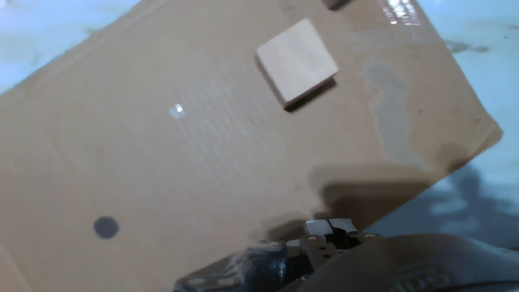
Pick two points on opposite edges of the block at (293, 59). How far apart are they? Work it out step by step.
Real span ~ 5.2 cm
Edges: (278, 35), (313, 90)
Span in pixels = sqrt((313 - 278)**2 + (90 - 35)**2) = 65 px
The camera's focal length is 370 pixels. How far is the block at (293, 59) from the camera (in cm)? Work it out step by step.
Depth = focal length * real span / span in pixels = 370 * 5.2 / 65 = 29.6 cm
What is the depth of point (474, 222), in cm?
33.9
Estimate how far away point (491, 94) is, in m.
0.341
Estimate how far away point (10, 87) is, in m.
0.346
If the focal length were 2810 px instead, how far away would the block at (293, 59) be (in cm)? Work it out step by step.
Depth = focal length * real span / span in pixels = 2810 * 5.2 / 65 = 224.8 cm
